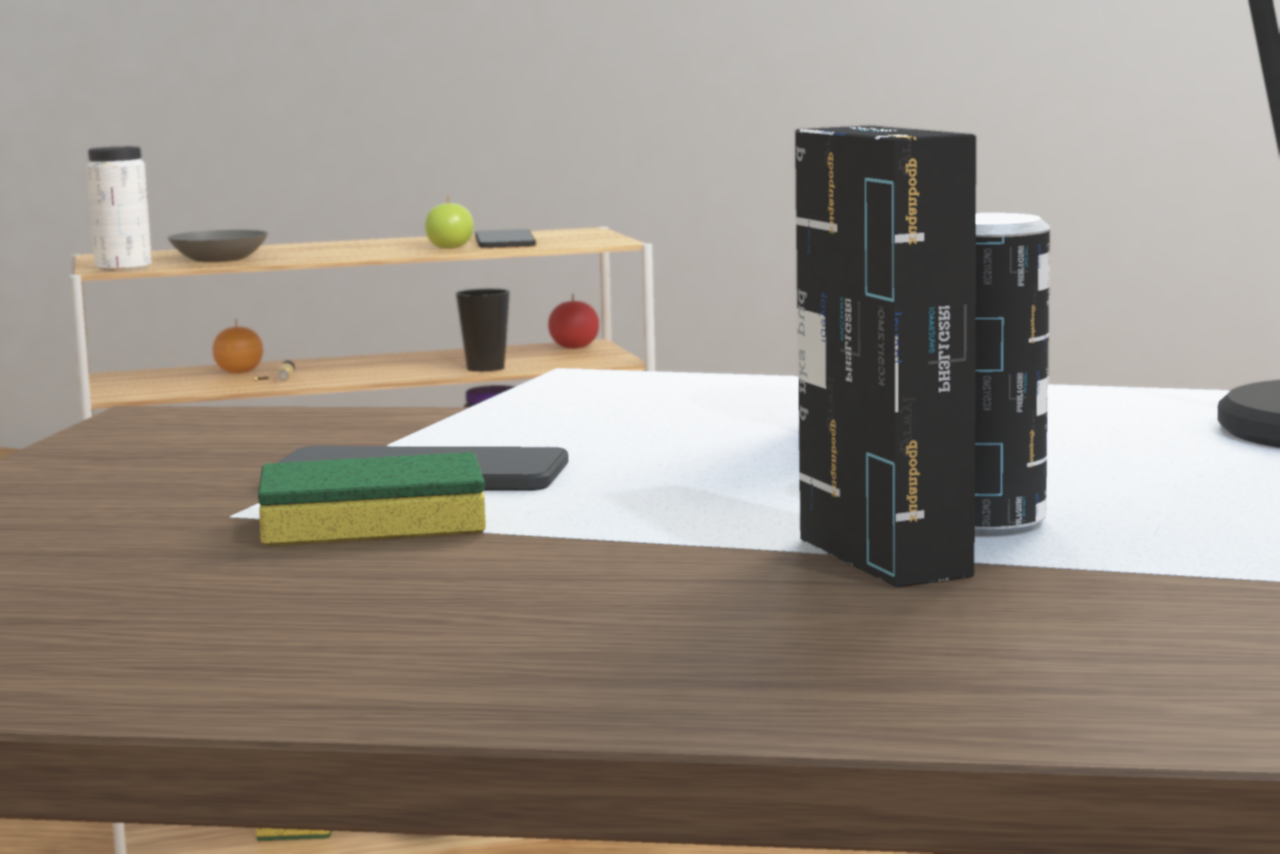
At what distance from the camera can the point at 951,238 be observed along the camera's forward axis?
0.810 meters

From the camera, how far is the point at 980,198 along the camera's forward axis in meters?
4.052

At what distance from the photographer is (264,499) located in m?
0.914

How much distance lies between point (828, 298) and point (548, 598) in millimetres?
167

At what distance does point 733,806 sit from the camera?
0.650 metres

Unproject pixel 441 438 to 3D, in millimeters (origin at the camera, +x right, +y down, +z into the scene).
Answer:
(-108, 6, 1145)

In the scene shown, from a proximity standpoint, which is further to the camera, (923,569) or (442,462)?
(442,462)

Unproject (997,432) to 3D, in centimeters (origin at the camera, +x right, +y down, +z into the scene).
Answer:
(15.1, 0.2, 89.1)

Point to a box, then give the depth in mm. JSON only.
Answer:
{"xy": [887, 349], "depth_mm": 815}

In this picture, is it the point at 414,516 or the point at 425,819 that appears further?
the point at 414,516

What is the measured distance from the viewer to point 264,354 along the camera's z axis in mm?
5046

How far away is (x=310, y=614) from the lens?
2.673ft

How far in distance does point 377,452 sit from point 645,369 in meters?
1.670

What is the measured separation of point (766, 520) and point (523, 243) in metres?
1.801

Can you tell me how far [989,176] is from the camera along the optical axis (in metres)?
4.034

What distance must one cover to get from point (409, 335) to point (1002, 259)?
157.38 inches

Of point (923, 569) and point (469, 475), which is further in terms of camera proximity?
point (469, 475)

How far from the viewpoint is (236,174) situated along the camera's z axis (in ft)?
16.369
